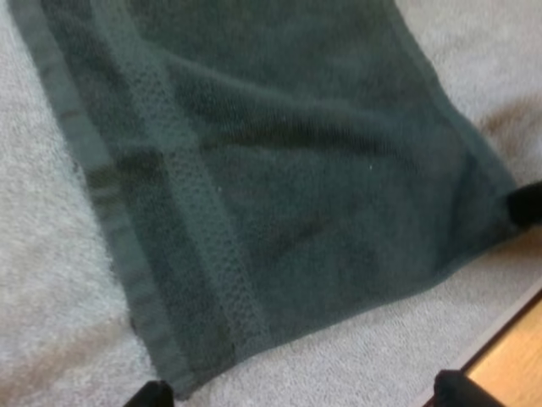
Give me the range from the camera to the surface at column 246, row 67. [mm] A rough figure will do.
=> 342 millimeters
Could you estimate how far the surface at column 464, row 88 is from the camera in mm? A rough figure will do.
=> 417 millimeters
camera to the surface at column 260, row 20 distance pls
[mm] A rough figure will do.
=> 356 millimeters
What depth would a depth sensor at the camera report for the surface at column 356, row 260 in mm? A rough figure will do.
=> 336 millimeters
